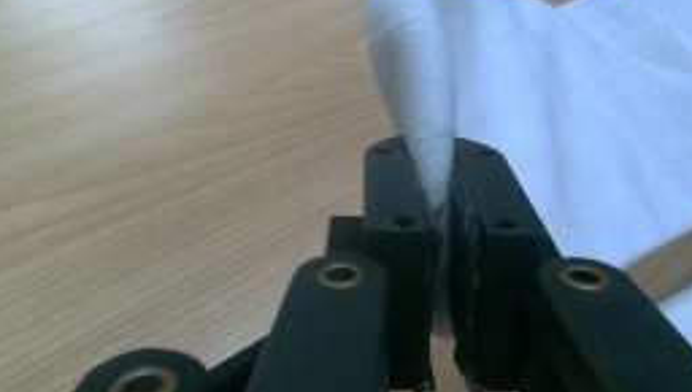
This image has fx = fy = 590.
Query: Tell me: the white cloth at (574, 109) or pixel (293, 117), which is nearer the camera?
Result: white cloth at (574, 109)
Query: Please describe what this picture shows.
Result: A black robotic gripper pinches the edge of a pale, white or light blue fabric item above a light wood-grain surface.
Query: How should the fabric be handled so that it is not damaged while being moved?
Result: Grip gently and lift slowly.
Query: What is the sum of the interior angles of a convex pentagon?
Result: 540 degrees
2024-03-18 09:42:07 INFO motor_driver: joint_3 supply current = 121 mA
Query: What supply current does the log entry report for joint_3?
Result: 121 mA
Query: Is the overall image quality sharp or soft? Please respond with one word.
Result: Soft
